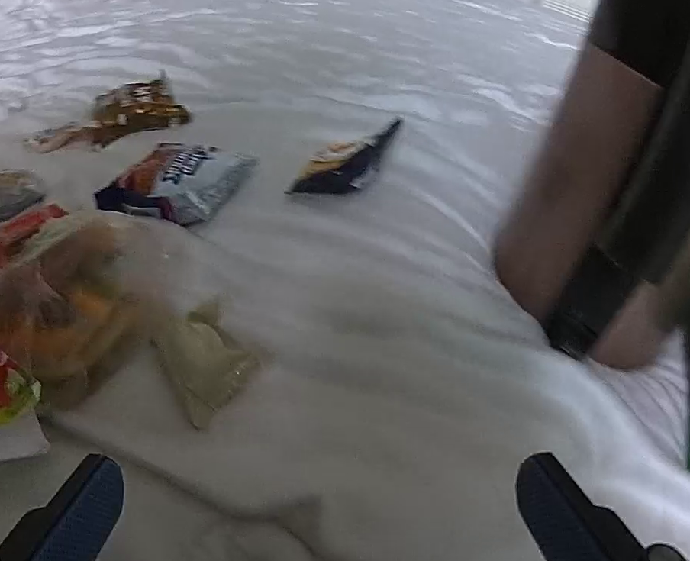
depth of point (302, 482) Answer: 16 cm
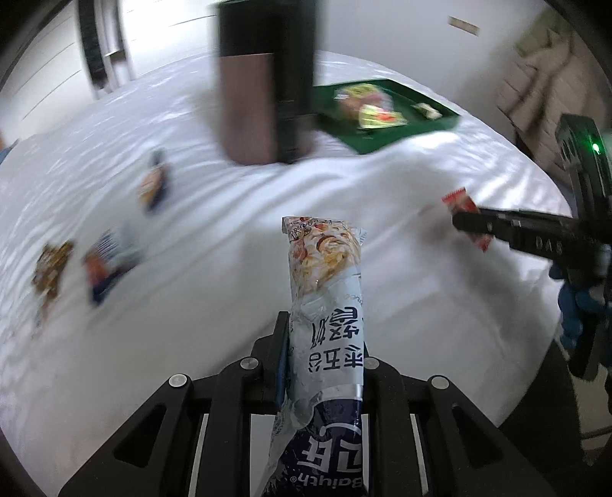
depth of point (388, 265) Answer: 20 cm
